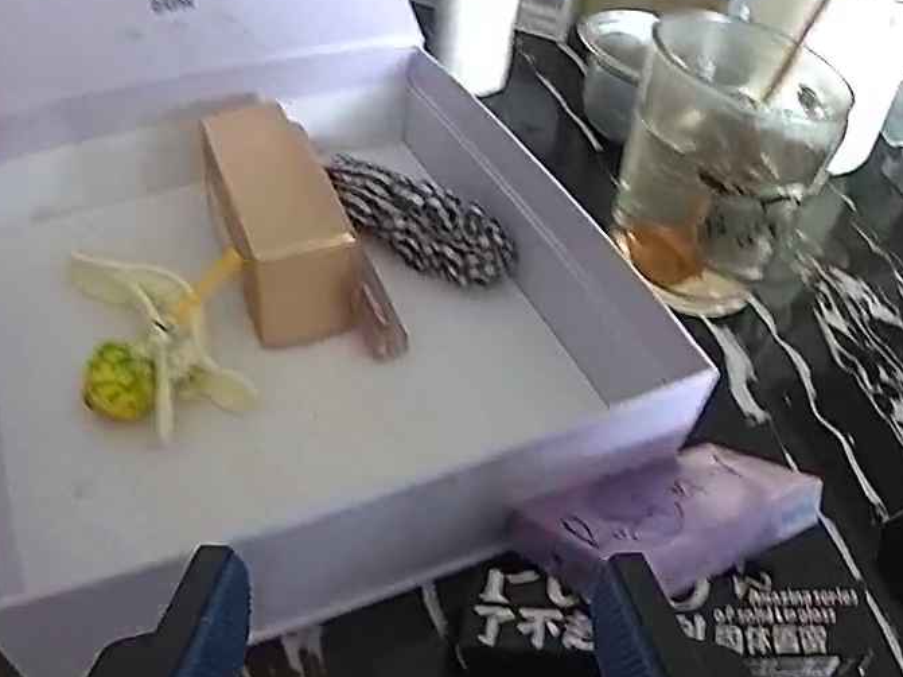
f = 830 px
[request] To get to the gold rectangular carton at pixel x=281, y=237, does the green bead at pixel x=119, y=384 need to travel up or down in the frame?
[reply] up
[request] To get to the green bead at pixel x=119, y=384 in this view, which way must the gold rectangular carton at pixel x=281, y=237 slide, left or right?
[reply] left
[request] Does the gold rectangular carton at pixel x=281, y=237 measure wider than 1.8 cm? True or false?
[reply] true
